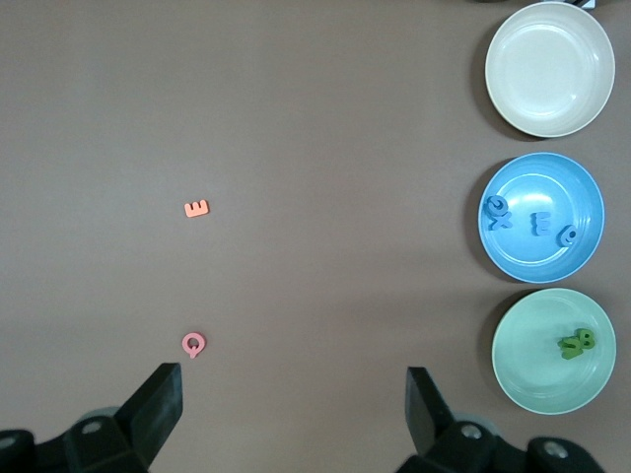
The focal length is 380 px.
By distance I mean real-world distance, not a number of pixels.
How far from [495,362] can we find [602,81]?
459 millimetres

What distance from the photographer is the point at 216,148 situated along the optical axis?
1.868 feet

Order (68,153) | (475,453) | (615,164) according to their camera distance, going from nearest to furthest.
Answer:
(475,453) → (68,153) → (615,164)

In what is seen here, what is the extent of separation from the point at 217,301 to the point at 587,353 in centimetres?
59.1

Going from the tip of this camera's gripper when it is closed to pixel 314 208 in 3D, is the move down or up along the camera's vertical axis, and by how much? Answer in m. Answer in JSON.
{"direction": "up", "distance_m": 0.111}

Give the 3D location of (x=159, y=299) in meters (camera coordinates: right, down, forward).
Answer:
(-0.241, 0.088, 0.575)

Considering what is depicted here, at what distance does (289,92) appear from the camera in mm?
571

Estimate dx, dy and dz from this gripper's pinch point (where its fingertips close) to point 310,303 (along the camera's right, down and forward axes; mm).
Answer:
(-3, 33, 422)

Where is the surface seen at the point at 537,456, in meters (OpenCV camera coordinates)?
(0.054, 0.054, 0.094)

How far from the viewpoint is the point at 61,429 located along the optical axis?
57.6 cm

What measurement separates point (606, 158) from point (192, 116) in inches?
25.48

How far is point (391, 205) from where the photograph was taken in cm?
58.6

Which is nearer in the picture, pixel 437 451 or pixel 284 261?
pixel 437 451

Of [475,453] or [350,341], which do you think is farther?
[350,341]

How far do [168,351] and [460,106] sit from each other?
584 millimetres

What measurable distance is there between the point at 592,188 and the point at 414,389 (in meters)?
0.60

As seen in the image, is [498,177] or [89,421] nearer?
[89,421]

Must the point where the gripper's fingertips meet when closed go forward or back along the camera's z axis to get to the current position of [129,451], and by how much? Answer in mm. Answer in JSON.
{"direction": "back", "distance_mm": 68}

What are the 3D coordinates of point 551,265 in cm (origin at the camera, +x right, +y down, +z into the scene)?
(36.4, 3.9, 59.2)

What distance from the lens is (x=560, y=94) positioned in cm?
58.8

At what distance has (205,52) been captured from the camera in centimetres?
56.2

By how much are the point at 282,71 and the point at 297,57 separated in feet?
0.10

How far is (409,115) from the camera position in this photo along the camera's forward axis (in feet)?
1.91

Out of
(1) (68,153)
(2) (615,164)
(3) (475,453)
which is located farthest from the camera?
(2) (615,164)

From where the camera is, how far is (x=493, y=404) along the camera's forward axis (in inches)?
23.98

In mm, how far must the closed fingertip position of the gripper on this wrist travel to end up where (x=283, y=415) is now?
479

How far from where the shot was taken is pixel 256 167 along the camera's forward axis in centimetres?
57.4
